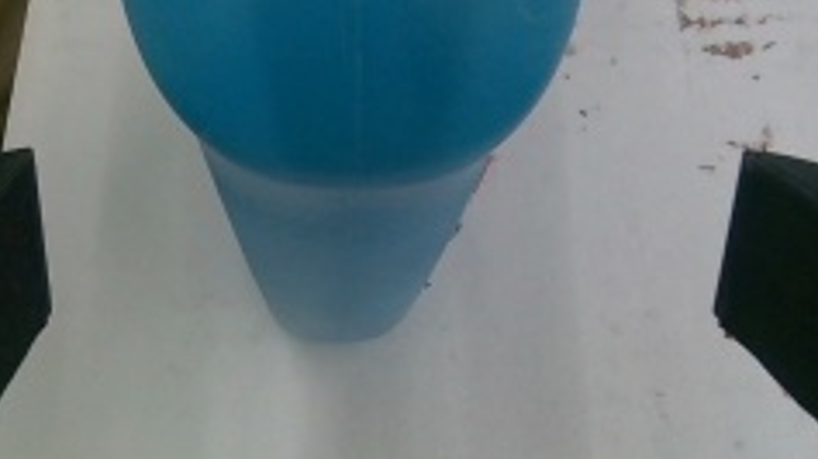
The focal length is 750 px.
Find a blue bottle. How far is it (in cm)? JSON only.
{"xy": [353, 12], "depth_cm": 6.8}
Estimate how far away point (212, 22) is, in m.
0.07
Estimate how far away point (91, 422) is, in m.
0.21
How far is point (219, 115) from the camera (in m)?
0.07
